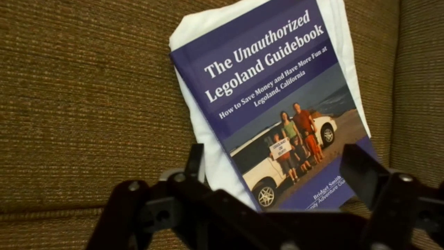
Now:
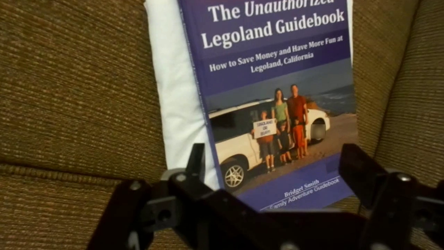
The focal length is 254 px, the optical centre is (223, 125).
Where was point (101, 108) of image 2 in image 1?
[156, 145]
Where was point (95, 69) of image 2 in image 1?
[146, 114]
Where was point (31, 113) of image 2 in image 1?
[104, 162]
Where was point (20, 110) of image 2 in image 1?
[95, 162]
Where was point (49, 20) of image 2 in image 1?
[104, 84]
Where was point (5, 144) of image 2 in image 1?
[88, 193]
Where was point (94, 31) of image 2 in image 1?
[139, 83]
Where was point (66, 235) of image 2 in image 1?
out of view
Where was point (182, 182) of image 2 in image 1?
on the gripper
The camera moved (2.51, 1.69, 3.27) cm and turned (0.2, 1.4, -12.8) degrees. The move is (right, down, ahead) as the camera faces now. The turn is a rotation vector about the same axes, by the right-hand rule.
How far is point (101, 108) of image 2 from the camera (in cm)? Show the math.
Match in image 1: (156, 145)
Lens distortion: small
Corrected for the turn = (156, 145) rotated by (-0.2, -1.4, 12.8) degrees = (146, 130)
Disparity in x = 146 − 101 = 45 px
Pixels from centre = 146 − 223 = -77 px
Depth = (focal length × move right − pixels from centre × move ahead) / disparity = (254 × 2.51 − (-77) × 3.27) / 45 = (637.54 − (-251.79)) / 45 = 889.33 / 45 = 19.8 cm
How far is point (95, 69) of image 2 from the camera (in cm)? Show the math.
Match in image 1: (146, 114)
Lens distortion: small
Corrected for the turn = (146, 114) rotated by (-0.2, -1.4, 12.8) degrees = (144, 97)
Disparity in x = 144 − 95 = 49 px
Pixels from centre = 144 − 223 = -79 px
Depth = (focal length × move right − pixels from centre × move ahead) / disparity = (254 × 2.51 − (-79) × 3.27) / 49 = (637.54 − (-258.33)) / 49 = 895.87 / 49 = 18.3 cm
